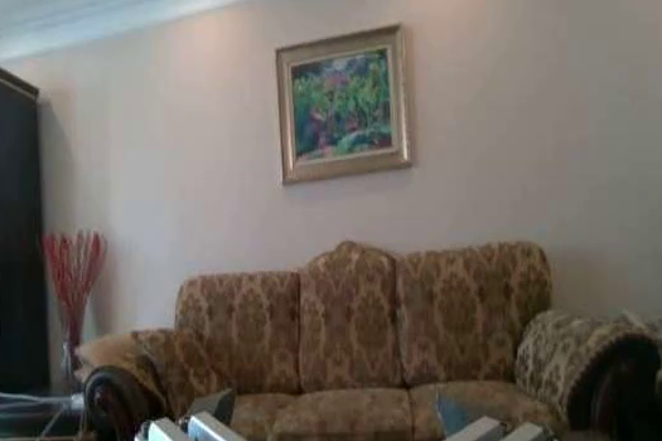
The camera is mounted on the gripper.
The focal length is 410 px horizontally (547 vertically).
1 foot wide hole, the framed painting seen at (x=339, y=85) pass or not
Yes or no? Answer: No
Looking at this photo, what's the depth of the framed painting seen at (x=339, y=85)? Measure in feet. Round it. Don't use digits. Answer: Eight feet
